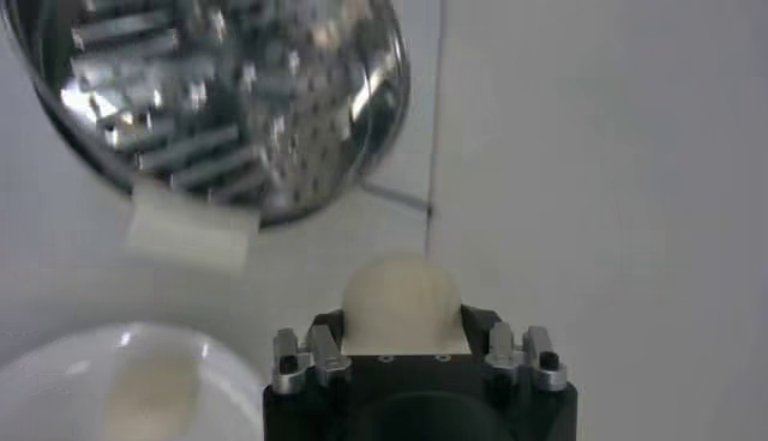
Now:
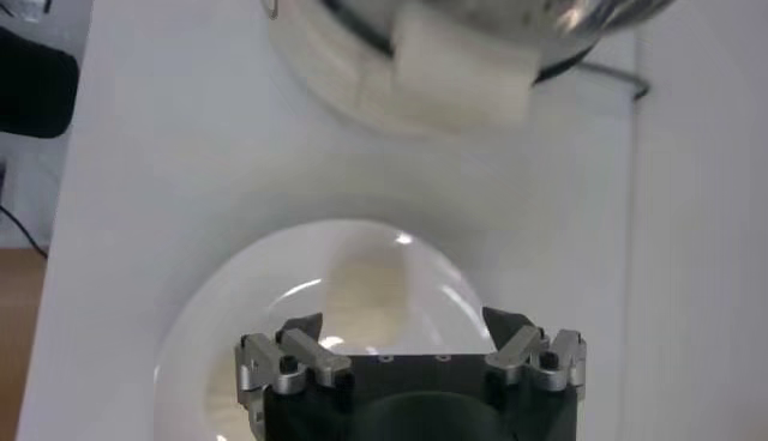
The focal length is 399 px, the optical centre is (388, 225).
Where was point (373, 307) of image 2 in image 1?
[161, 404]
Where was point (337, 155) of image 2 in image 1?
[140, 261]
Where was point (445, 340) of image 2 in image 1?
[234, 432]
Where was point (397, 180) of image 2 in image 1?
[200, 283]
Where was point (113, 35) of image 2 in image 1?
out of view
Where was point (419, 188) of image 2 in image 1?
[221, 290]
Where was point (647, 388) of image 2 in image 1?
out of view
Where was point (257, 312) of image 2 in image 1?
[23, 419]
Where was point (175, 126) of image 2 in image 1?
out of view
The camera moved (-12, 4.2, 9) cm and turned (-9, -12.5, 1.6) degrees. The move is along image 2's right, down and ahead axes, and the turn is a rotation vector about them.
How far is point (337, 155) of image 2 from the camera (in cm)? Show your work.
Same point in image 1: (140, 261)
Lens distortion: small
Without the rotation = (140, 261) rotated by (9, 12.5, -1.6) degrees = (248, 203)
Disparity in x = 248 − 337 = -89 px
Pixels from centre = 248 − 388 = -140 px
Depth = (focal length × move right − pixels from centre × move ahead) / disparity = (399 × (-12) − (-140) × 9) / (-89) = (-4788 − (-1260)) / (-89) = -3528 / (-89) = 39.6 cm
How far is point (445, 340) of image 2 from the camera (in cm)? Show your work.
Same point in image 1: (234, 432)
Lens distortion: small
Without the rotation = (234, 432) rotated by (9, 12.5, -1.6) degrees = (338, 352)
Disparity in x = 338 − 445 = -107 px
Pixels from centre = 338 − 388 = -50 px
Depth = (focal length × move right − pixels from centre × move ahead) / disparity = (399 × (-12) − (-50) × 9) / (-107) = (-4788 − (-450)) / (-107) = -4338 / (-107) = 40.5 cm
